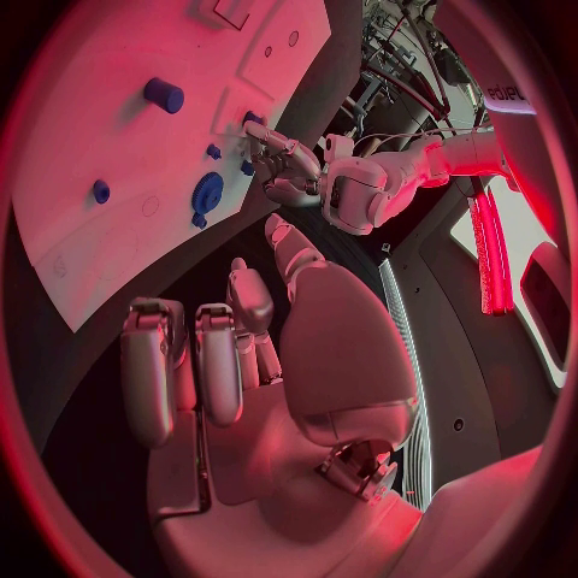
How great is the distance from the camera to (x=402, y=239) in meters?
2.52

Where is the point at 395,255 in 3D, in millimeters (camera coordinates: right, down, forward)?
(2055, -488, 2566)

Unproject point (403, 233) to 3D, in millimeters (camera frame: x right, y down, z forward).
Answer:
(2234, -835, 2480)

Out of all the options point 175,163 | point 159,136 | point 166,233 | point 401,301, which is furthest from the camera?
point 401,301

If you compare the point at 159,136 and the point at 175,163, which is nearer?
the point at 159,136

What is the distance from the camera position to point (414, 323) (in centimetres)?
162.0

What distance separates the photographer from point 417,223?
235.1 cm

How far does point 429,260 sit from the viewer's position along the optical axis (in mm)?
1808

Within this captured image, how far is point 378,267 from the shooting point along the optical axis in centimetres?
282.4

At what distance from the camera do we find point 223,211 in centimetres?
32.9

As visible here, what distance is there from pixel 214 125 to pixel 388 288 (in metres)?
2.86

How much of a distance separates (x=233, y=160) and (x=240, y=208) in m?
0.17

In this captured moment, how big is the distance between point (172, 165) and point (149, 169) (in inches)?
1.24

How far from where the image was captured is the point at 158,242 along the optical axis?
195 mm

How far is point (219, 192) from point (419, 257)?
113.05 inches

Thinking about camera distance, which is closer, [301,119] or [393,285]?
[301,119]

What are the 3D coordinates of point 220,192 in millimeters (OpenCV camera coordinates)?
(-105, -129, 240)

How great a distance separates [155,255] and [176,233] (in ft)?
0.15

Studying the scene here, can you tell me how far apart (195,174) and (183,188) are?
0.92 inches

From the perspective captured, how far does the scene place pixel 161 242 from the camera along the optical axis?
20.3cm

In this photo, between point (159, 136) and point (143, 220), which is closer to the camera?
point (159, 136)

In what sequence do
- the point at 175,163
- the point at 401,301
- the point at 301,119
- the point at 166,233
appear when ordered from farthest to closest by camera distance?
the point at 401,301 > the point at 301,119 > the point at 166,233 > the point at 175,163

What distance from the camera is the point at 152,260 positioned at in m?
0.20
